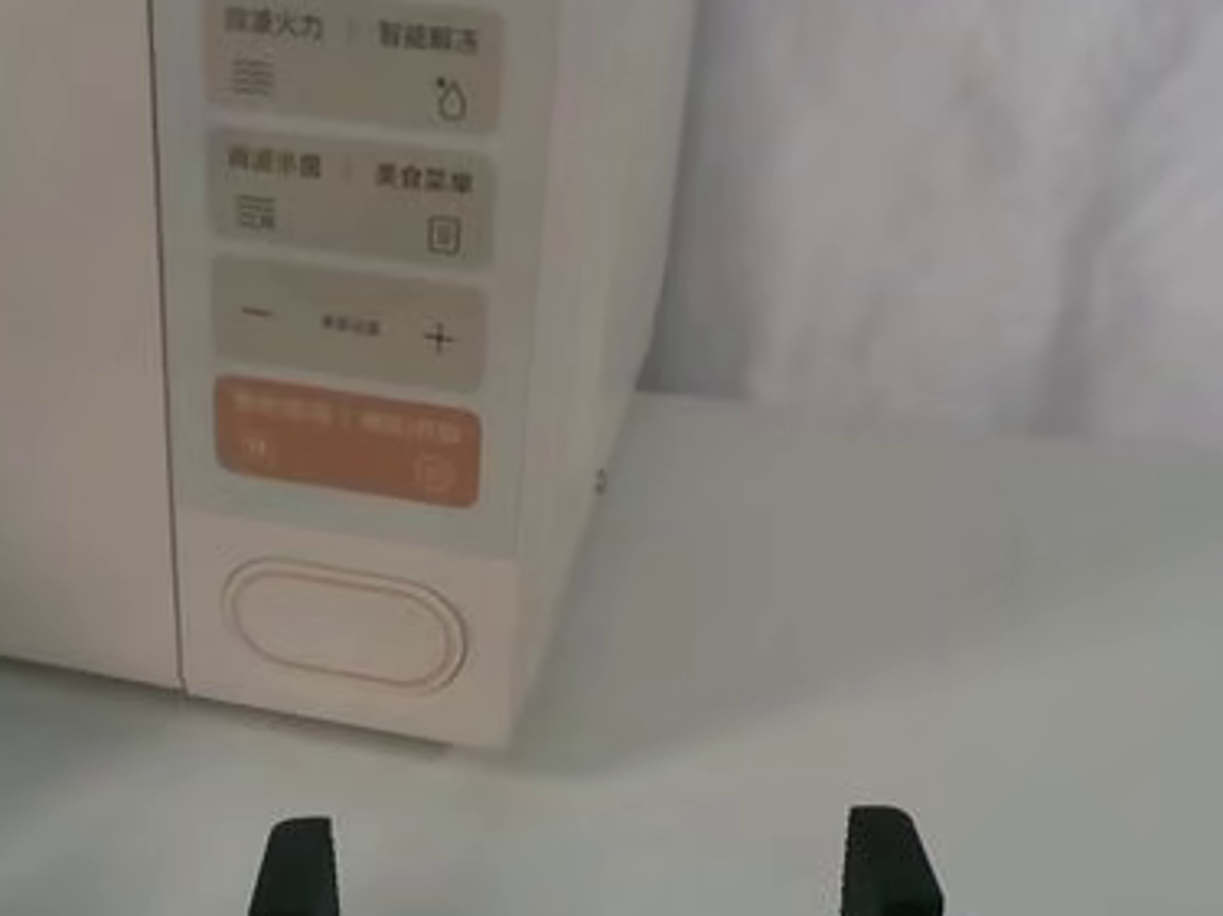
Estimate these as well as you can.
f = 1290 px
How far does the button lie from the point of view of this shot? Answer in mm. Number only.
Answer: 292
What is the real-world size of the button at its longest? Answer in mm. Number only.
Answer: 56
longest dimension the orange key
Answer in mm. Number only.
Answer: 57
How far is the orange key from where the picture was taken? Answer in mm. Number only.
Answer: 272
